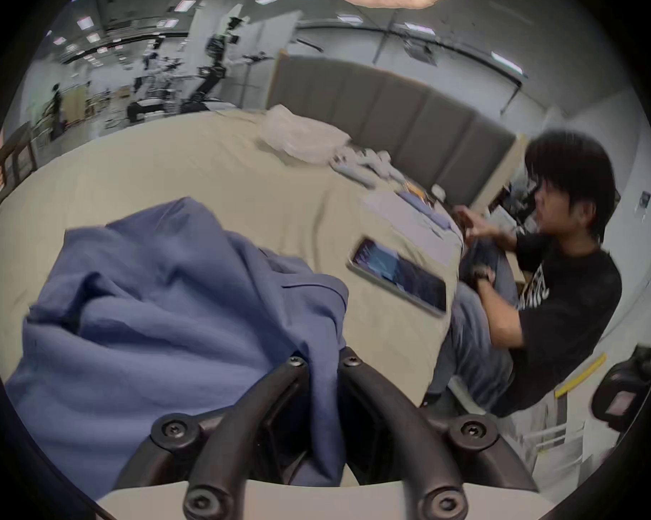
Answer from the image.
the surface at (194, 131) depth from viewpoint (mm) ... 435
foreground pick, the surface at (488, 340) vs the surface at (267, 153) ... surface at (488, 340)
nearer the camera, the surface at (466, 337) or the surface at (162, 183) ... surface at (162, 183)
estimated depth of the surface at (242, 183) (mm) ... 307
